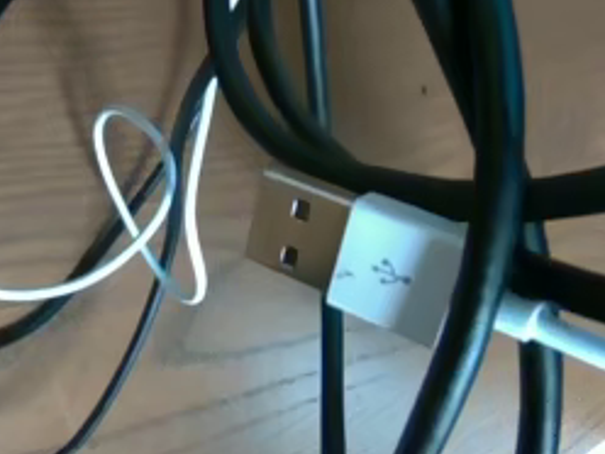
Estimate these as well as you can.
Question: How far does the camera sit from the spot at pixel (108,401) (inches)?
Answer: It's 12.3 in away.

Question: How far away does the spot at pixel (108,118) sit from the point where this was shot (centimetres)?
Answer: About 29.2 cm.

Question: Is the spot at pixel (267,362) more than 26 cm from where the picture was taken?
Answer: Yes

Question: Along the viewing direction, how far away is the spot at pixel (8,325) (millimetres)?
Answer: The spot at pixel (8,325) sits about 273 mm away.

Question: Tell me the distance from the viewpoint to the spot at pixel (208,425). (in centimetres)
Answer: The spot at pixel (208,425) sits about 36.7 cm away.

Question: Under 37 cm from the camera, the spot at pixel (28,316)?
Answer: Yes

